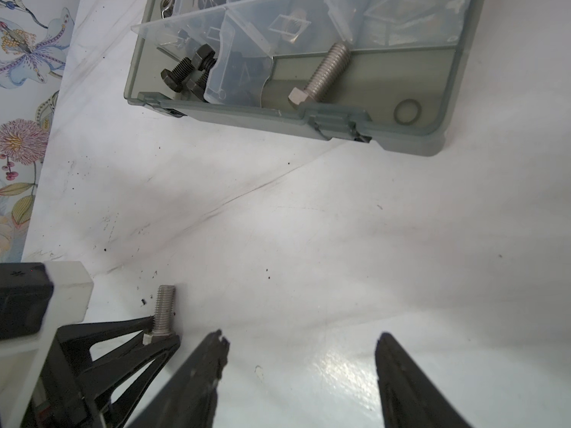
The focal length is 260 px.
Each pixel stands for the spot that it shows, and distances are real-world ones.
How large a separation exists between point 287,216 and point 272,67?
0.12 m

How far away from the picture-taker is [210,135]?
10.23 inches

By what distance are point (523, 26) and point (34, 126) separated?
838 millimetres

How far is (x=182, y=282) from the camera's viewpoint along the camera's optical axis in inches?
10.38

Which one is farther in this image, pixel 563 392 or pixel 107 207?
pixel 107 207

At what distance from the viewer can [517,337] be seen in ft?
0.39

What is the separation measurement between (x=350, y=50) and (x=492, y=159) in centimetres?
11.2

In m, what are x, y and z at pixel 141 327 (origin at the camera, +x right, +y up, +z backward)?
(-0.133, -0.098, -0.251)

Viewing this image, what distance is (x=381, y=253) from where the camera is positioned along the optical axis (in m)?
0.16

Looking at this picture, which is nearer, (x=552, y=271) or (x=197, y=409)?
(x=197, y=409)

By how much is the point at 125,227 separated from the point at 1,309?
0.689 ft

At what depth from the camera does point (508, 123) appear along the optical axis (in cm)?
12.5

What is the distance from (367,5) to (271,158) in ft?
0.38

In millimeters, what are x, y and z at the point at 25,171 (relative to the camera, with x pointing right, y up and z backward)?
(-585, 92, -599)

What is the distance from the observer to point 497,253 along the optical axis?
0.12 metres

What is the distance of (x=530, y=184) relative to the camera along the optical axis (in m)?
0.12

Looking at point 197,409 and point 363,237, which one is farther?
point 363,237

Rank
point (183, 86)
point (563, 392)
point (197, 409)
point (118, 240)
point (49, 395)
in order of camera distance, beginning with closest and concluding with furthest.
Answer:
1. point (197, 409)
2. point (563, 392)
3. point (49, 395)
4. point (183, 86)
5. point (118, 240)

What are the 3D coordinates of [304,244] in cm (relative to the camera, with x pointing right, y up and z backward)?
(1.4, -2.0, -18.8)

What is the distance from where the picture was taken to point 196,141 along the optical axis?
0.27 meters

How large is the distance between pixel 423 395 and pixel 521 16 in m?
0.18

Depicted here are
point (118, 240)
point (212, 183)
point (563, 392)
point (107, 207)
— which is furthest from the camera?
point (107, 207)

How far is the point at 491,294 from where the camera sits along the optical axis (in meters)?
0.12
